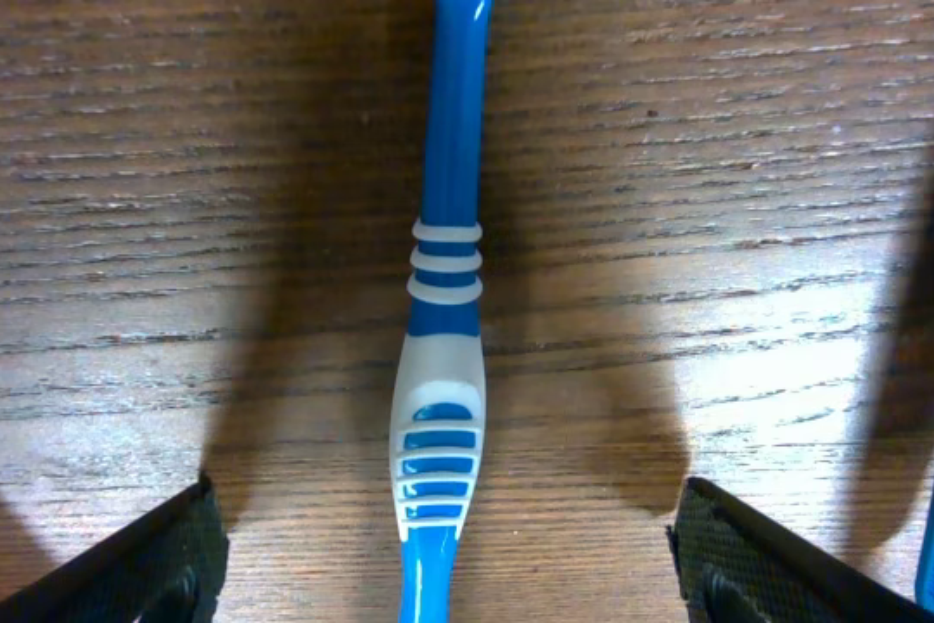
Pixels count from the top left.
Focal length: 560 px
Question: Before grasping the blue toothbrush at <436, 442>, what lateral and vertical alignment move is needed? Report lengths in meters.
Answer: 0.001 left / 0.024 up

